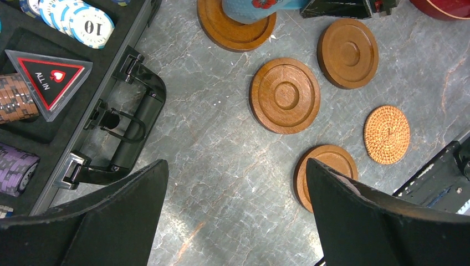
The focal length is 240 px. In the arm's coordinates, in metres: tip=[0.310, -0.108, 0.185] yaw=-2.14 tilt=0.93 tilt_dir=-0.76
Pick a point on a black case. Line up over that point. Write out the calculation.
Black case: at (51, 139)
Spot straight below the gripper: (203, 150)
Offset right in the picture ~ -0.154 m
Offset up in the picture ~ 0.014 m
Picture right, in the arm's axes = (cos(yaw), sin(yaw)) = (cos(-2.14), sin(-2.14)) = (-0.539, -0.842)
Picture up, in the arm's axes = (-sin(yaw), cos(yaw)) = (0.842, -0.539)
Move = offset right * picture right + offset up * picture up = -0.154 * (-0.539, -0.842) + 0.014 * (0.842, -0.539) = (0.095, 0.122) m
New position = tip + move = (0.310, -0.108) + (0.095, 0.122) = (0.405, 0.014) m
Distance to move = sqrt(0.095**2 + 0.122**2) = 0.155 m
Lined up before the move (within 0.02 m)? 0.155 >= 0.02, so no
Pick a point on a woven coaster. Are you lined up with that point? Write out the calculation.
Woven coaster: at (387, 127)
Spot straight below the gripper: (203, 150)
Offset right in the picture ~ 0.309 m
Offset up in the picture ~ 0.034 m
Picture right, in the arm's axes = (cos(yaw), sin(yaw)) = (cos(-2.14), sin(-2.14)) = (-0.539, -0.842)
Picture up, in the arm's axes = (-sin(yaw), cos(yaw)) = (0.842, -0.539)
Move = offset right * picture right + offset up * picture up = 0.309 * (-0.539, -0.842) + 0.034 * (0.842, -0.539) = (-0.138, -0.279) m
New position = tip + move = (0.310, -0.108) + (-0.138, -0.279) = (0.172, -0.387) m
Distance to move = sqrt((-0.138)**2 + (-0.279)**2) = 0.311 m
Lined up (within 0.02 m)? 0.311 >= 0.02, so no
